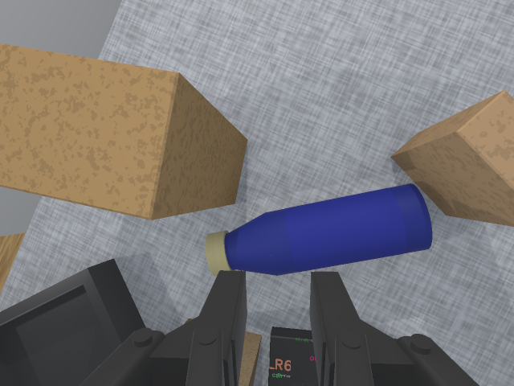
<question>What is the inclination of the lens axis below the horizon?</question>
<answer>83°</answer>
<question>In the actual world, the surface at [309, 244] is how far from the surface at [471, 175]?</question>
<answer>3.7 in</answer>
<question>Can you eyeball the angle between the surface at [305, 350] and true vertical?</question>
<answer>90°</answer>
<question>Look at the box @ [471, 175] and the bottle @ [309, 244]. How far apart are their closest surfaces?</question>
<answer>0.3 in</answer>
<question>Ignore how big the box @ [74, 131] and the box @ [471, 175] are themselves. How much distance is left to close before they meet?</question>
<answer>4.1 in</answer>
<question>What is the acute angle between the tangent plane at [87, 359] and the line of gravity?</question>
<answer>90°</answer>
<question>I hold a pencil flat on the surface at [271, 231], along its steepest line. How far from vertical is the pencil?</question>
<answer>61°</answer>
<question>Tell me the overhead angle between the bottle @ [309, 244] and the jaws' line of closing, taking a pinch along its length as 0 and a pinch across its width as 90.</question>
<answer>11°</answer>
